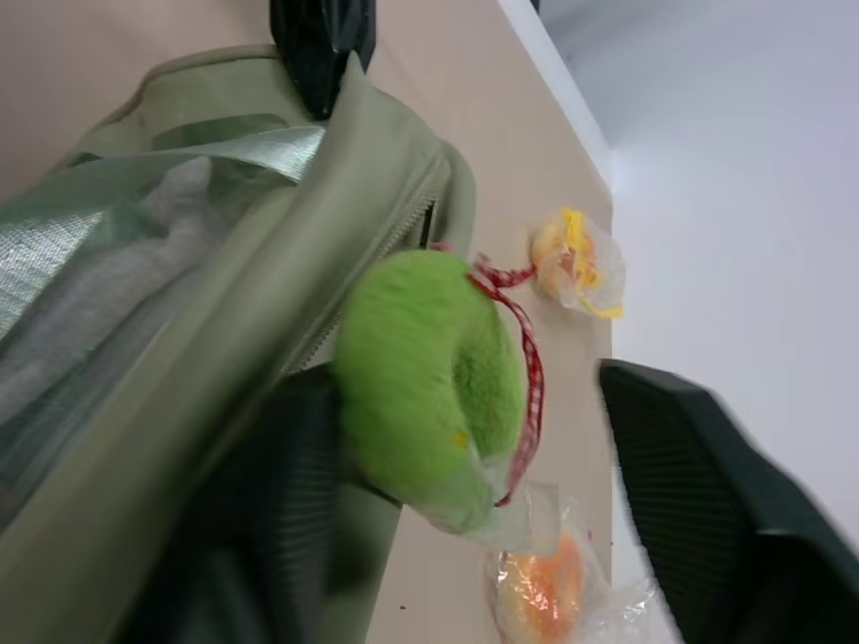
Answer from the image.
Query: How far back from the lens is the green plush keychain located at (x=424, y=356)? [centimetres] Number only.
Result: 8.9
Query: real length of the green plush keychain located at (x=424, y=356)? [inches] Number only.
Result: 2.1
